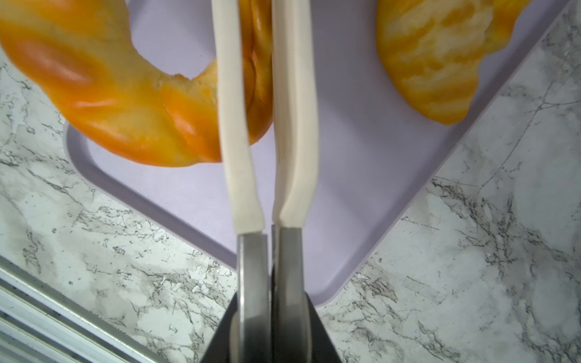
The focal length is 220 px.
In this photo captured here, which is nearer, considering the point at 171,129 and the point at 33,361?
the point at 171,129

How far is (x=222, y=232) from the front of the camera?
202 millimetres

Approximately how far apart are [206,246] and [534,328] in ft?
1.306

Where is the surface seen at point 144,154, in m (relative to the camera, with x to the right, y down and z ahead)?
(-0.059, -0.010, 0.085)

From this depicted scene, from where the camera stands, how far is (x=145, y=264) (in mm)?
202

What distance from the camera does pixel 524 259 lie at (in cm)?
26.7

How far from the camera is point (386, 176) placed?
0.213 meters

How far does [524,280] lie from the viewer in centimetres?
27.5

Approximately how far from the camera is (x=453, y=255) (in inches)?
9.92

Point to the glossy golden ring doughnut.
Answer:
(102,90)

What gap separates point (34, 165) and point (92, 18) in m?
0.176

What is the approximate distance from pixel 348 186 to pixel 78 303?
27.9cm

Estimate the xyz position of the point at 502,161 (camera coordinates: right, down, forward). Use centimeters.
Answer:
(20.5, -1.8, 23.3)

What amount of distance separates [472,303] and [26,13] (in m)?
0.400

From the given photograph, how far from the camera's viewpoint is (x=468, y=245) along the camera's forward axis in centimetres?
25.2

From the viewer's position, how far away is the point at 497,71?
8.06 inches

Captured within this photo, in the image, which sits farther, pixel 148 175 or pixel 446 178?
pixel 446 178

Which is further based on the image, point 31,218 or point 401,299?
point 401,299
